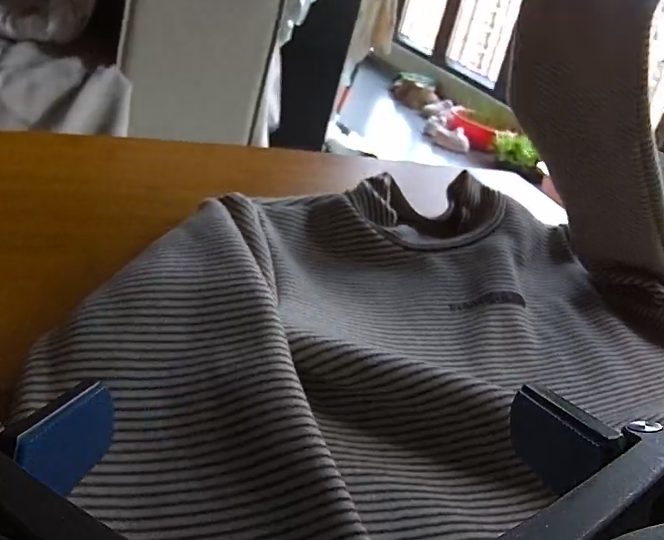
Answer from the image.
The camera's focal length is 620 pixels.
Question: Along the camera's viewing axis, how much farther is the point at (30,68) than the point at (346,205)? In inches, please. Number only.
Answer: 17.5

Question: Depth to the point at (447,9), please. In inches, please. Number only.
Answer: 140.9

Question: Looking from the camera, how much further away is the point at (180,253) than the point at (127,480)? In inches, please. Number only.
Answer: 3.5

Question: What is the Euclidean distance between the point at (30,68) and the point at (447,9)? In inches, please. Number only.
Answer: 128.7

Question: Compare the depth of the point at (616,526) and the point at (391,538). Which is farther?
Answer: point at (391,538)

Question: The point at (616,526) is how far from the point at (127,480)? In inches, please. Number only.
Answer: 5.6

